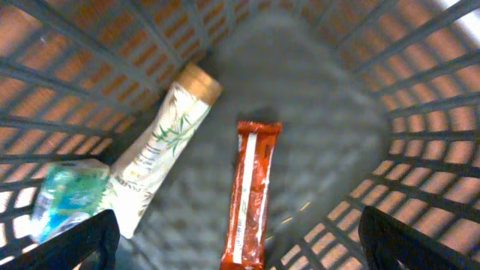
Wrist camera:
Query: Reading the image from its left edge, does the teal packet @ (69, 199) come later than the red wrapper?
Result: No.
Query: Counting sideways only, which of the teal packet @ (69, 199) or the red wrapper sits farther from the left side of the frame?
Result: The red wrapper.
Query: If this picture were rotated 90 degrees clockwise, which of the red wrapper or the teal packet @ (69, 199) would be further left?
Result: The red wrapper.
